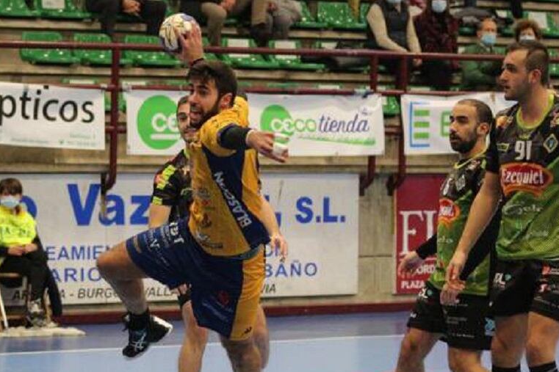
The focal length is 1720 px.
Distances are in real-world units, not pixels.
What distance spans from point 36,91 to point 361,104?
3.86 m

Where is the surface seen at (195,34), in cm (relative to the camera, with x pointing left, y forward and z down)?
(47, 960, -85)

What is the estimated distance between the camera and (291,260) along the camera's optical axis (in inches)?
770

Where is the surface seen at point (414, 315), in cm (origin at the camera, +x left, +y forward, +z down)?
(-78, 999, 75)

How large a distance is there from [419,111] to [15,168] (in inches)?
190

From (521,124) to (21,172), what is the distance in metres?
9.73

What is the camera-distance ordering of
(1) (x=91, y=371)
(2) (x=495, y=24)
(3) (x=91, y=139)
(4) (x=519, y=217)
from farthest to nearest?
(2) (x=495, y=24)
(3) (x=91, y=139)
(1) (x=91, y=371)
(4) (x=519, y=217)

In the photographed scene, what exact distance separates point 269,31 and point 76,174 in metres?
4.21

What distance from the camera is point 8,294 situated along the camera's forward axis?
17.9m

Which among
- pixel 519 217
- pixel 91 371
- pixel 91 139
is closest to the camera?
pixel 519 217

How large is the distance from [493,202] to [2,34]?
41.3 feet

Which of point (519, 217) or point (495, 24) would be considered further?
point (495, 24)

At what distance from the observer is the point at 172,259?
9445mm

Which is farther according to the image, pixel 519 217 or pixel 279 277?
pixel 279 277

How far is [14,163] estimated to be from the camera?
59.2ft

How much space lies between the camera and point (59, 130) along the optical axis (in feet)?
58.7

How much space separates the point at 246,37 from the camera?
2189 centimetres

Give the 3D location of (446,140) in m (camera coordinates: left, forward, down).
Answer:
(-1.95, 19.94, -0.53)

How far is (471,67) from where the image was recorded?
70.0ft

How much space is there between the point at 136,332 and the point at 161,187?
5.56ft

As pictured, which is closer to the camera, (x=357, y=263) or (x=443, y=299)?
(x=443, y=299)

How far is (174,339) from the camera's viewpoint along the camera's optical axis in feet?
55.6

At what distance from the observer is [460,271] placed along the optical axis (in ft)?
29.8
